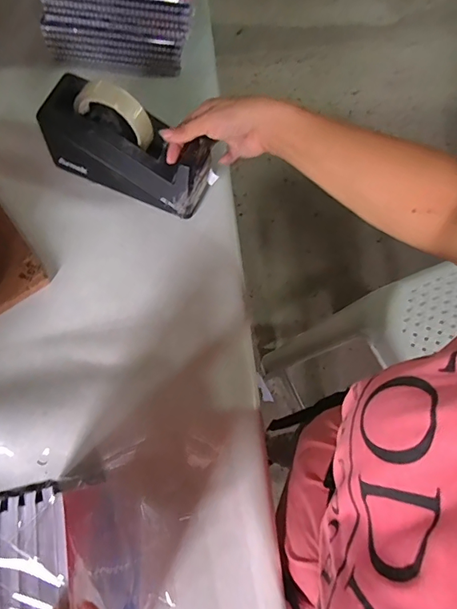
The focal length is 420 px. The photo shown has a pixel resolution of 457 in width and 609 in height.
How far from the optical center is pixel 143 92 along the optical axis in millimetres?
645

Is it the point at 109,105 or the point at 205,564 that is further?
the point at 109,105

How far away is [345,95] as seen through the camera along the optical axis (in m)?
1.723

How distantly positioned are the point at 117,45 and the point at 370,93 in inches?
54.31

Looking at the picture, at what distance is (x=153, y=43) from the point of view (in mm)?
586

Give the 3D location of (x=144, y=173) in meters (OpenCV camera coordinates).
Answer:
(-0.102, -0.154, 0.497)

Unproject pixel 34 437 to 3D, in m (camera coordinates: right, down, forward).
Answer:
(-0.211, 0.145, 0.427)

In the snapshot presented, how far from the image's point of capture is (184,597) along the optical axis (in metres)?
0.398

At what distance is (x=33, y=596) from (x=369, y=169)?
1.352ft

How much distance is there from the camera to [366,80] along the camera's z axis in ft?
5.633

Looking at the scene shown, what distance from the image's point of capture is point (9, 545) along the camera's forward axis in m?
0.232

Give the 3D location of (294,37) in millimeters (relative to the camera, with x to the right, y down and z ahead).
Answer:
(249, -1066, 1798)

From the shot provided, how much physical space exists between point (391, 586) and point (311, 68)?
1.857 meters

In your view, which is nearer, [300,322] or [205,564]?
[205,564]

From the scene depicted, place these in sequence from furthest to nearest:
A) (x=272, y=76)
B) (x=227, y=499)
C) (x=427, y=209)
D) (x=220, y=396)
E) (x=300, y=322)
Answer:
(x=272, y=76) > (x=300, y=322) > (x=220, y=396) > (x=227, y=499) > (x=427, y=209)

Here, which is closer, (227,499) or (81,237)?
(227,499)

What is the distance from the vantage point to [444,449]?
229 millimetres

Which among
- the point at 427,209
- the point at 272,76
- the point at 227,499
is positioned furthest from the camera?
the point at 272,76

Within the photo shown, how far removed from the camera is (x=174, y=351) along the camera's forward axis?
489 millimetres

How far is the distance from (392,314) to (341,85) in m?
1.252

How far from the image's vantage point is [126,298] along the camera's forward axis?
50.0 cm

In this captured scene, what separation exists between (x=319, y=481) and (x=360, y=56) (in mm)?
1771

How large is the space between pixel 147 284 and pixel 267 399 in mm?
864
